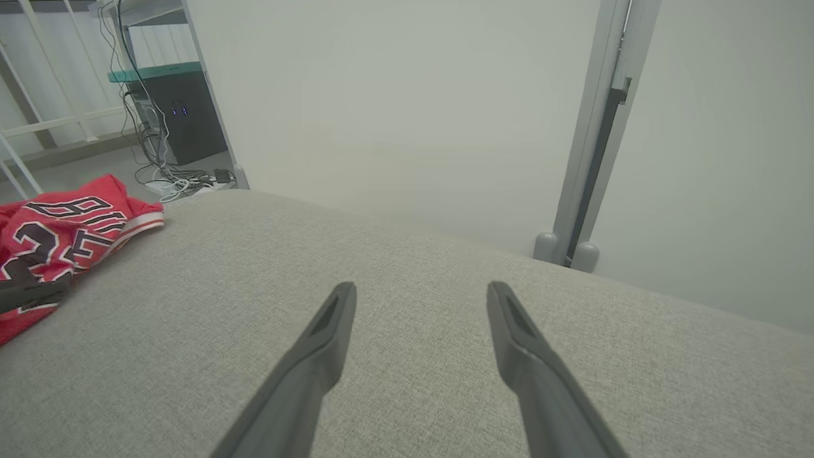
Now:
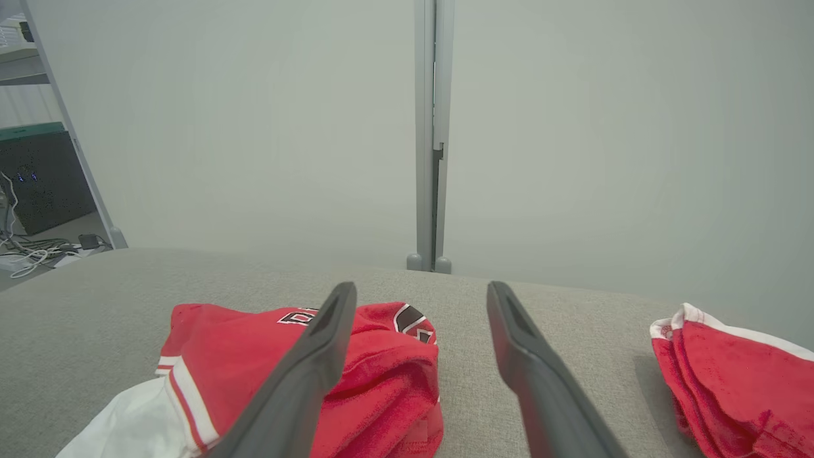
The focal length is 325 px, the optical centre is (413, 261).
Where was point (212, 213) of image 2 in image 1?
[323, 159]
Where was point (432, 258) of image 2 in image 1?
[572, 242]
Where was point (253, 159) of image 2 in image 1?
[370, 98]
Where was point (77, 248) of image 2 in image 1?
[213, 181]
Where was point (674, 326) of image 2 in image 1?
out of view
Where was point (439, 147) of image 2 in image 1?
[623, 84]
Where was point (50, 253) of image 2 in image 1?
[191, 183]
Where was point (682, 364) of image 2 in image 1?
out of view
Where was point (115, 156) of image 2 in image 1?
[239, 91]
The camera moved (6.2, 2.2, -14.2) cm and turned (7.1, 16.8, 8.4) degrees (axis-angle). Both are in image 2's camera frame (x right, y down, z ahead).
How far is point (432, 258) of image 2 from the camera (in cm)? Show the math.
Same point in image 1: (572, 242)
Lens distortion: small
Without the rotation = (572, 242) rotated by (-7.1, -16.8, -8.4) degrees = (465, 268)
Shift in x = 465 - 432 = 33 px
Pixels from centre = 465 - 413 = 52 px
Depth = (focal length * move right - pixels from centre * move ahead) / shift = (325 * 6.2 - 52 * (-14.2)) / 33 = (2015 - (-738.4)) / 33 = 2753.4 / 33 = 83.4 cm
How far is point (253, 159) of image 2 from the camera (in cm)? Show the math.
Same point in image 1: (370, 98)
Lens distortion: small
Without the rotation = (370, 98) rotated by (-7.1, -16.8, -8.4) degrees = (249, 148)
Shift in y = 148 - 159 = -11 px
Pixels from centre = 148 - 261 = -113 px
Depth = (focal length * move down - pixels from centre * move ahead) / shift = (325 * 2.2 - (-113) * (-14.2)) / (-11) = (715 - 1604.6) / (-11) = -889.6 / (-11) = 80.9 cm
